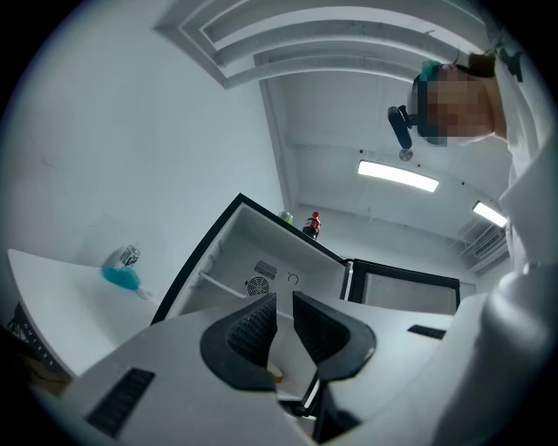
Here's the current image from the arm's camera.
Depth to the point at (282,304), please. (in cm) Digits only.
45.2
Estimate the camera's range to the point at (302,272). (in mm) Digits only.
530
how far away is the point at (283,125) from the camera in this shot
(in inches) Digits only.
68.2
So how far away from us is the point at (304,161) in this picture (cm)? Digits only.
227.4
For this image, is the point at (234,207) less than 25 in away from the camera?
Yep.
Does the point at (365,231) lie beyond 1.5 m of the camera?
Yep.
